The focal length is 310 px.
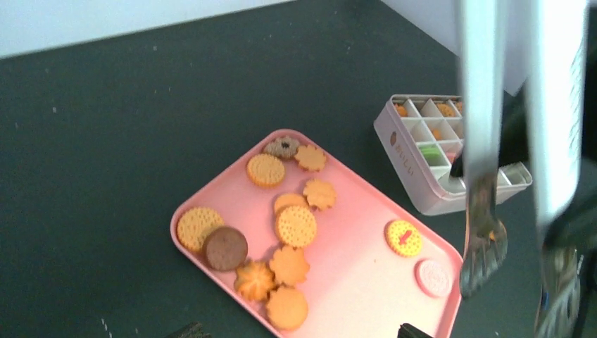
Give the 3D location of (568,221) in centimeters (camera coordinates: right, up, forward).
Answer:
(9.0, -1.7, 10.2)

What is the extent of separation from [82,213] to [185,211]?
99 mm

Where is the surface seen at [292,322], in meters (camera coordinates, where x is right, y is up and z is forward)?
(-0.008, -0.140, 0.282)

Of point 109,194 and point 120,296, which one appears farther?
point 109,194

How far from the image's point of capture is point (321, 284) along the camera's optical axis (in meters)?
0.325

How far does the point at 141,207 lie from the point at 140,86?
188 mm

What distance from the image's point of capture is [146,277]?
28.7cm

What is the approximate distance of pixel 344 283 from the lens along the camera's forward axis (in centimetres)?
33.3

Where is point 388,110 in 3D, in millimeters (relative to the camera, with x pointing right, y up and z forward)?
(132, 92, 463)

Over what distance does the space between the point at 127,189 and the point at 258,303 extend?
186mm

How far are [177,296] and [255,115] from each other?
25.8 centimetres

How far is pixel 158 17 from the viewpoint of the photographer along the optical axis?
0.522 meters

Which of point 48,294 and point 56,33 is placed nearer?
point 48,294

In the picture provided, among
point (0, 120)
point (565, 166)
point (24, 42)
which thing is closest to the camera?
point (565, 166)

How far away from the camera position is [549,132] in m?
0.089

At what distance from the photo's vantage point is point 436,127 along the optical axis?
19.19 inches

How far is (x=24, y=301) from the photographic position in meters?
0.253

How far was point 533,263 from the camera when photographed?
0.426 metres

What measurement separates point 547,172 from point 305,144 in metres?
0.339

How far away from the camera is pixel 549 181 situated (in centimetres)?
9.8

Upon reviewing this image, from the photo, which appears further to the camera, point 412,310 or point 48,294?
point 412,310

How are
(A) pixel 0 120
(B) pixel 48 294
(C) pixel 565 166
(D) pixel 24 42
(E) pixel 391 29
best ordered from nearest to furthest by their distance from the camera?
(C) pixel 565 166 < (B) pixel 48 294 < (A) pixel 0 120 < (D) pixel 24 42 < (E) pixel 391 29

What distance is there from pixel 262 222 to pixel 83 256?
173 millimetres
